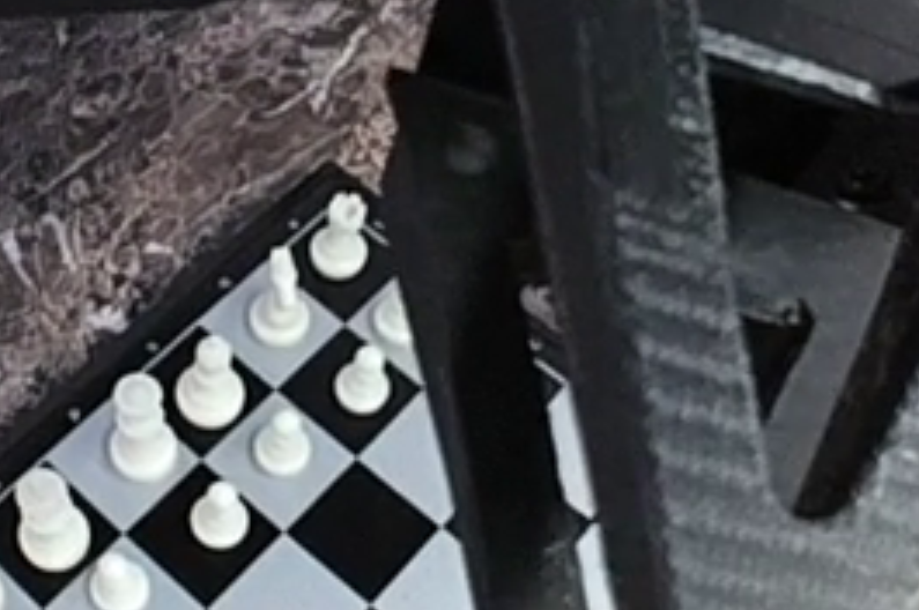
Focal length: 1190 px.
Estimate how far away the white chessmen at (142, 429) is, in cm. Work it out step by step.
True span ≈ 3.0 cm
Edge pixels: (142, 376), (142, 483)
Span in pixels = 483 - 376 = 107 px
Depth = focal length × true span / span in pixels = 1190 × 3.0 / 107 = 33.4 cm
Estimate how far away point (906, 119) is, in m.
0.104
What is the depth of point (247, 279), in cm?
36.6
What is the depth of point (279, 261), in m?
0.350
